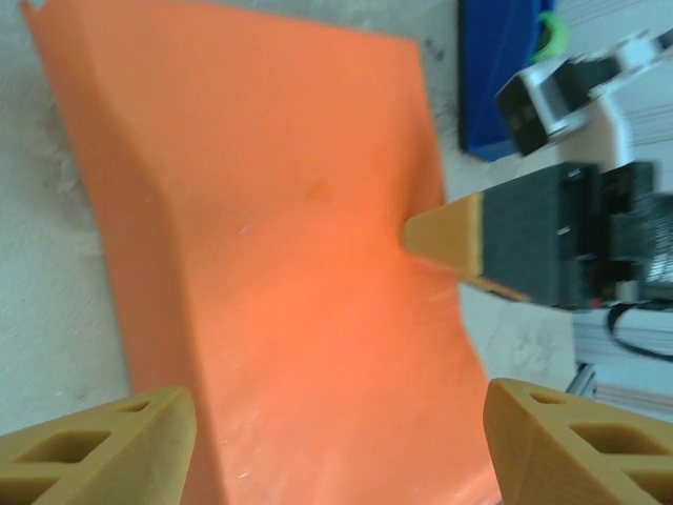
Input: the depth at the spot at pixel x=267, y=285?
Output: about 13.6 cm
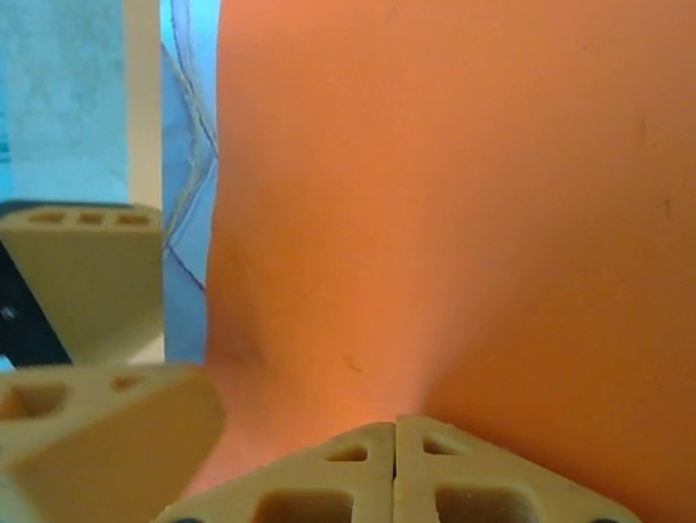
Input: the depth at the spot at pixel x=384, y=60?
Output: about 8.4 cm
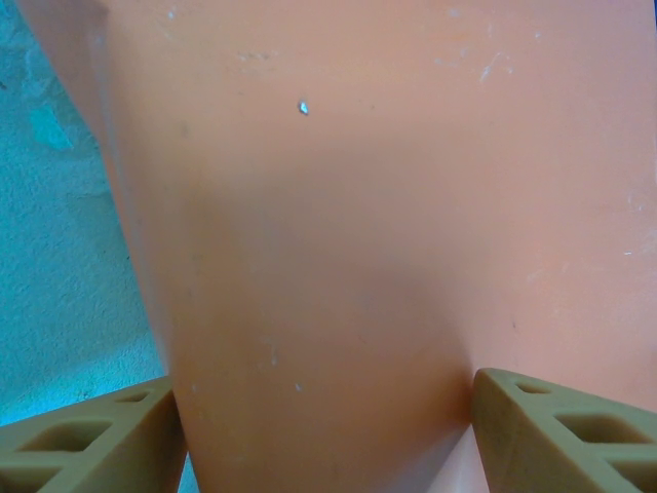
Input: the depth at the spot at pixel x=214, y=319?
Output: about 7.6 cm
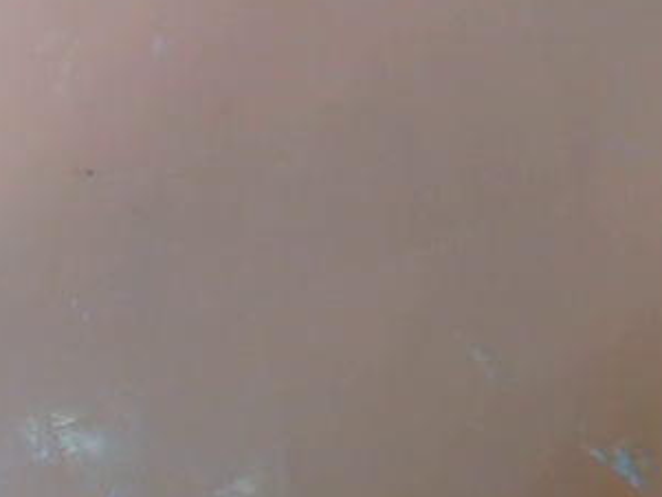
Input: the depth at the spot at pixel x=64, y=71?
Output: about 10.7 cm
